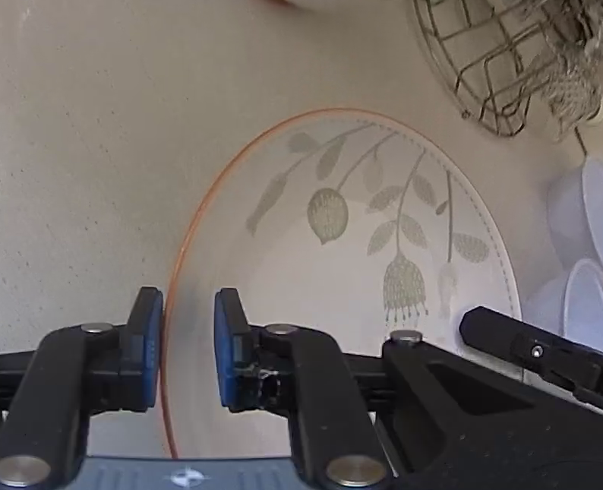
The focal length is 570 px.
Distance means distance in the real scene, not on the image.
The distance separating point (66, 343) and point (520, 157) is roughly 0.482 metres.
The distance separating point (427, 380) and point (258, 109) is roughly 0.241 metres.
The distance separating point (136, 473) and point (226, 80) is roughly 0.262 metres.
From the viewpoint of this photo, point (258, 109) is 0.305 metres away.
